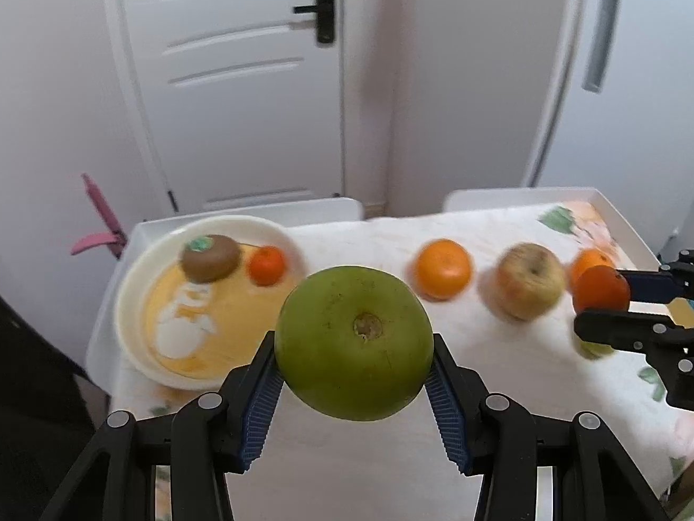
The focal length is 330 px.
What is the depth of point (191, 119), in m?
1.011
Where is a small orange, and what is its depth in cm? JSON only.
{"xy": [443, 263], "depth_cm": 28.4}
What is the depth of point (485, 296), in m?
0.308
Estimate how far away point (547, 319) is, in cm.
28.6
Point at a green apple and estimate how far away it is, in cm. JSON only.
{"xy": [352, 333], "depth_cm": 8.6}
